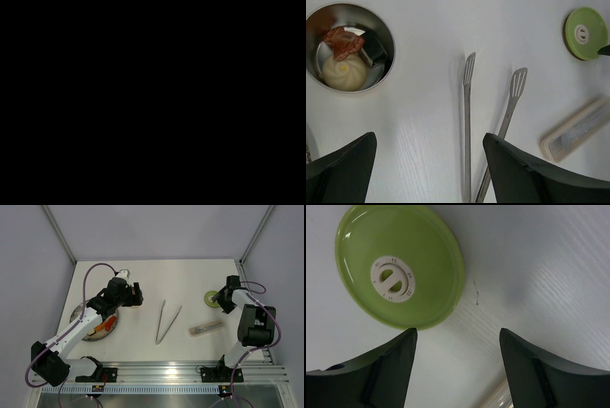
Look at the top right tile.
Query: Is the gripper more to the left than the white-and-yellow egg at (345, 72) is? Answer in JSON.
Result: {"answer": false}
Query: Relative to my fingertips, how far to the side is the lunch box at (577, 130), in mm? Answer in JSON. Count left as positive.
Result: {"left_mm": -289}
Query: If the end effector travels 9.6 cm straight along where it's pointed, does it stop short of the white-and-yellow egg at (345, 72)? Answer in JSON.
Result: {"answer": true}
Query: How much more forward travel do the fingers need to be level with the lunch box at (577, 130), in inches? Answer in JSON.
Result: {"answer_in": 6.7}
